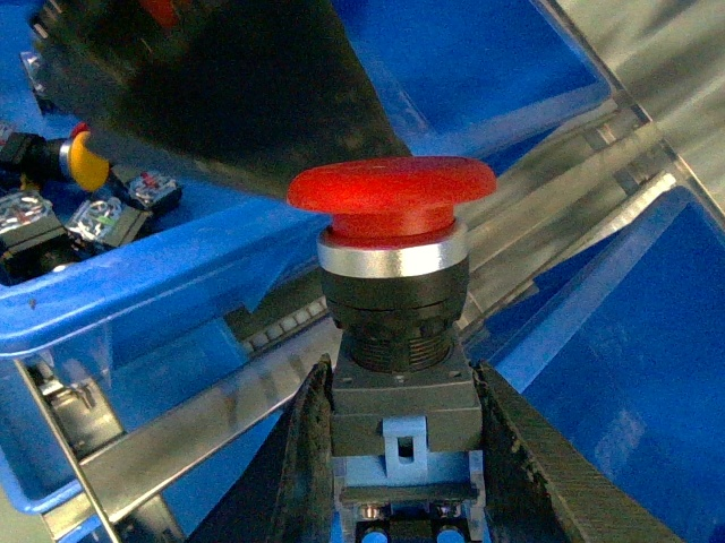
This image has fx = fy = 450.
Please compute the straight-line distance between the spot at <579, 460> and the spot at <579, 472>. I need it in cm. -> 0.3 centimetres
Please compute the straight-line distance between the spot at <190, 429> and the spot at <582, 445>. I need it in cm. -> 37.8 centimetres
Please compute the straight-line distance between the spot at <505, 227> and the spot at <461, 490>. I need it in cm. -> 43.9 centimetres
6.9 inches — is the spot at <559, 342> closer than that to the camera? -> no
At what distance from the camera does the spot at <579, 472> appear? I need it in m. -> 0.067 metres
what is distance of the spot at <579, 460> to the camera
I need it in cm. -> 6.9 centimetres
